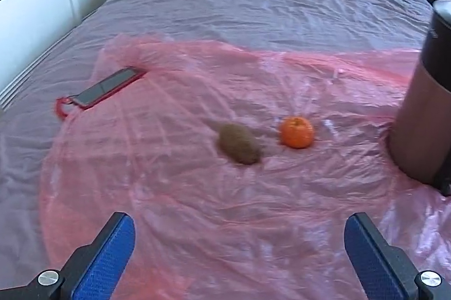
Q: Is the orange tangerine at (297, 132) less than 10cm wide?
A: Yes.
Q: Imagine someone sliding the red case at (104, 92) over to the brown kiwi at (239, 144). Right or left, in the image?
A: right
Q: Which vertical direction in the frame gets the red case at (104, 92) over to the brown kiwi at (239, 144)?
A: down
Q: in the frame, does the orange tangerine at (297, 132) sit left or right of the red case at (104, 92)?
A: right
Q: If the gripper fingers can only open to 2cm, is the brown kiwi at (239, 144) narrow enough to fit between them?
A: No.
